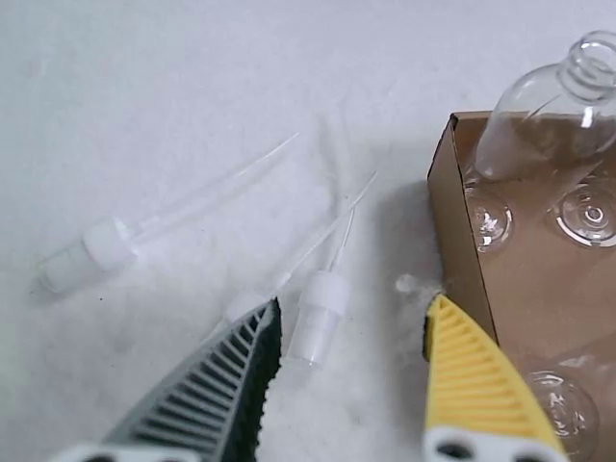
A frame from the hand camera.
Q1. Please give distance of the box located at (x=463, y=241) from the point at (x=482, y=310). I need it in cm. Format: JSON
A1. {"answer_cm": 3.2}

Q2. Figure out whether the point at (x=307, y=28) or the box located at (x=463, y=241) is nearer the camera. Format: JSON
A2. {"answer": "box located at (x=463, y=241)"}

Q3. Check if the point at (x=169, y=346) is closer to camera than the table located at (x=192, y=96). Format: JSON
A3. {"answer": true}

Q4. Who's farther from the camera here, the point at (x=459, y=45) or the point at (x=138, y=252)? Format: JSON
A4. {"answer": "point at (x=459, y=45)"}

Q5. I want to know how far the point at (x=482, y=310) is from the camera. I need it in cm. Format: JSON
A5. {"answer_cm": 16.7}

